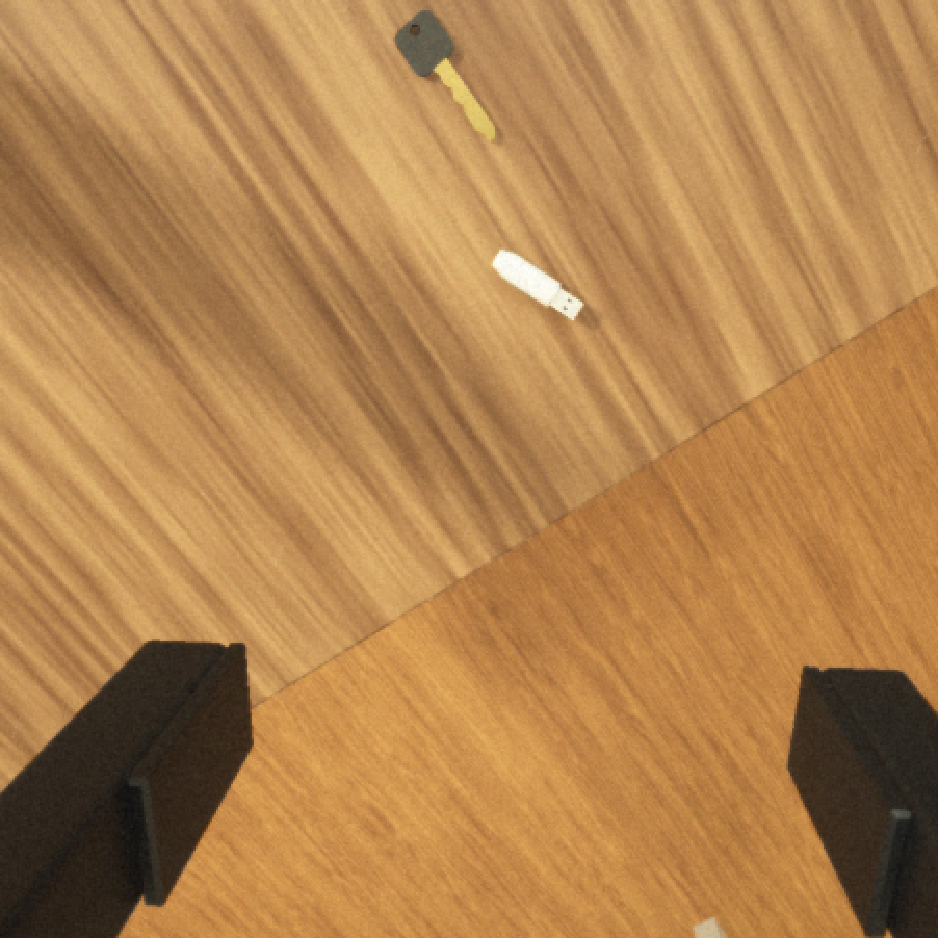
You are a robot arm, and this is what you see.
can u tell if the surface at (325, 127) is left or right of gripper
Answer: Confirmed: left.
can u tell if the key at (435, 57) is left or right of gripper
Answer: Confirmed: left.
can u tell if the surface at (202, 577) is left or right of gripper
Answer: Confirmed: left.
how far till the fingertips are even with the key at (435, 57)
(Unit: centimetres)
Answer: Approximately 25.9 centimetres.
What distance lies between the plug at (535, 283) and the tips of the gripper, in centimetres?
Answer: 25.6 centimetres, roughly.
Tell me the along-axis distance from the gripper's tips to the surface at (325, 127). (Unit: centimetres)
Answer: The surface at (325, 127): 26.0 centimetres.
